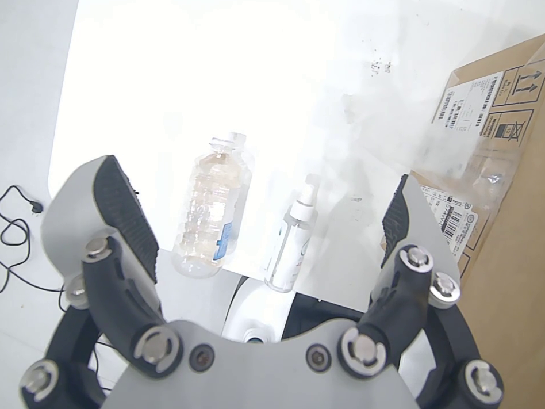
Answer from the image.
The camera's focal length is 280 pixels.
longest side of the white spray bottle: 15.4 cm
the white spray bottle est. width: 3.8 cm
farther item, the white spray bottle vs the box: the white spray bottle
